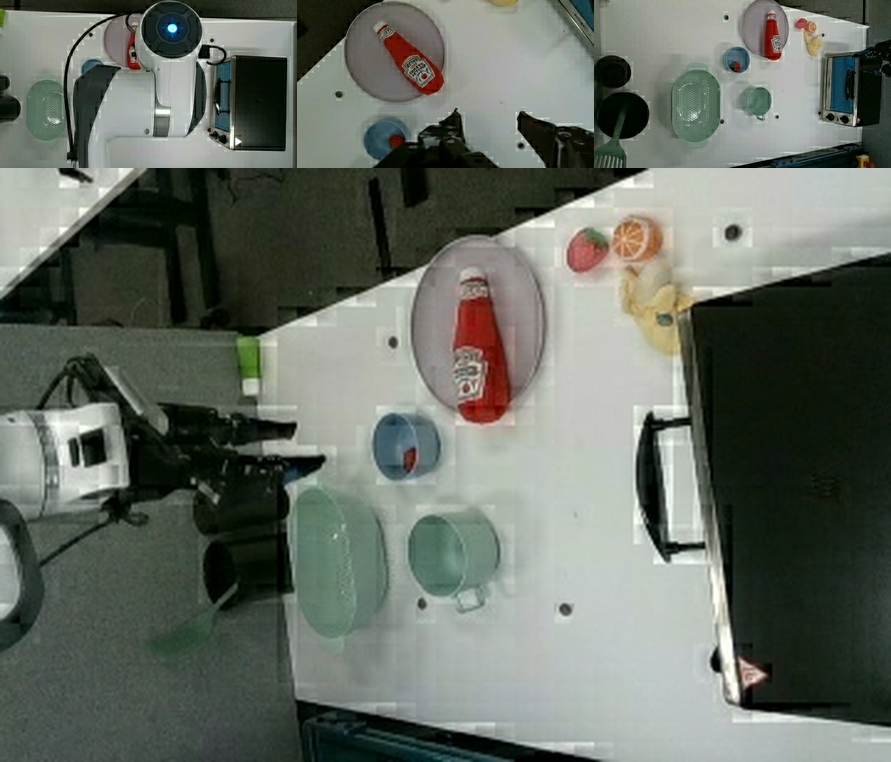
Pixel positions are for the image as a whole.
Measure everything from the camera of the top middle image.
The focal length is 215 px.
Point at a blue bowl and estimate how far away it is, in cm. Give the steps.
Location: (379, 138)
Edge pixels: (367, 150), (402, 122)
Size in the image = sqrt((402 - 367)^2 + (150 - 122)^2) = 45 px
Physical size: about 10.6 cm
Distance from the camera = focal length * physical size / size in the image = 215 * 10.6 / 45 = 50.6 cm
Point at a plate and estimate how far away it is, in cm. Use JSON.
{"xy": [366, 74], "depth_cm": 53.5}
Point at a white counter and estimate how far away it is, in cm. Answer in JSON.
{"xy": [507, 63], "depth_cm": 55.9}
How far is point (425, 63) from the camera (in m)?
0.462
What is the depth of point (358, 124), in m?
0.543
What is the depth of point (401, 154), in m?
0.097
